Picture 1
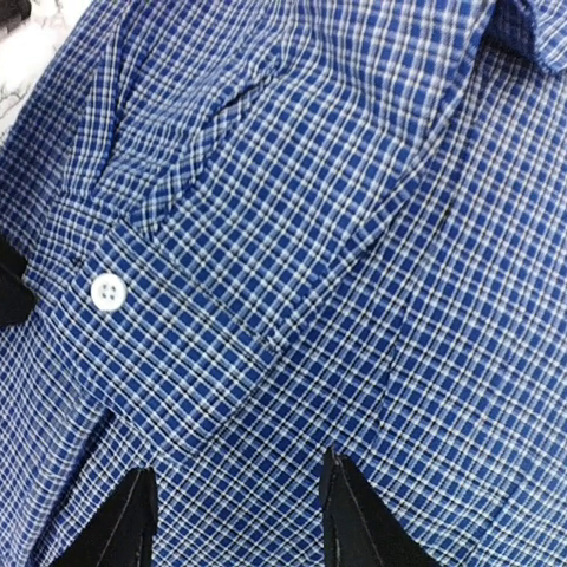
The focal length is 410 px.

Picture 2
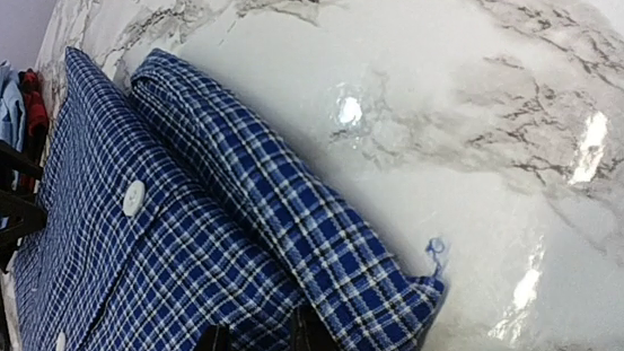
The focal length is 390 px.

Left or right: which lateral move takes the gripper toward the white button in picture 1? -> left
